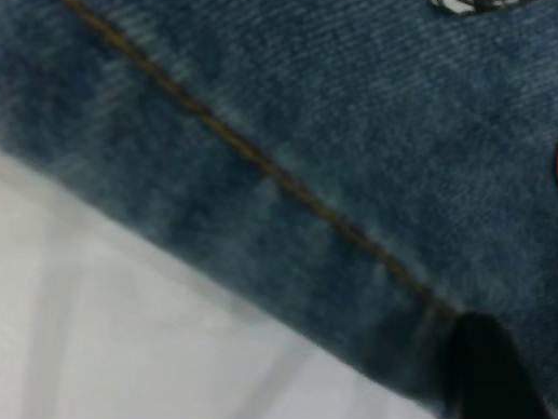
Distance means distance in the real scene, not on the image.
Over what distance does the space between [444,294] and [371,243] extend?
0.017 metres

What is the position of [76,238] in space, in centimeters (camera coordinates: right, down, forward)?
(-3.4, 0.5, 11.3)

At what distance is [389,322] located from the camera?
122mm

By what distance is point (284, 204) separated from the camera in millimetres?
114

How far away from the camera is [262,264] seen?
11.7 centimetres

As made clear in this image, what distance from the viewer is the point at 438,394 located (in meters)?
0.126

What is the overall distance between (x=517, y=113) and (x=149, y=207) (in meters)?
0.065

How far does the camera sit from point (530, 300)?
12.3cm

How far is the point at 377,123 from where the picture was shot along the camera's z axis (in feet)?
0.365

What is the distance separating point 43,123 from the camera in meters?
0.103

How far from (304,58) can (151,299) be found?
0.052 meters

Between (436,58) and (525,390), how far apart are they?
0.054 meters

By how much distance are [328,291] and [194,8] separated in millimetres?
53

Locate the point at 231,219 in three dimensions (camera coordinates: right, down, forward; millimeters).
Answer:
(-8, 2, 114)

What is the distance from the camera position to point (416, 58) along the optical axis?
10.8 cm

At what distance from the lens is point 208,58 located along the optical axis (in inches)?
4.12

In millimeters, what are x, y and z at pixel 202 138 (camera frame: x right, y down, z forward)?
(-13, -12, 109)

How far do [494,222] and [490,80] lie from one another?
26 millimetres
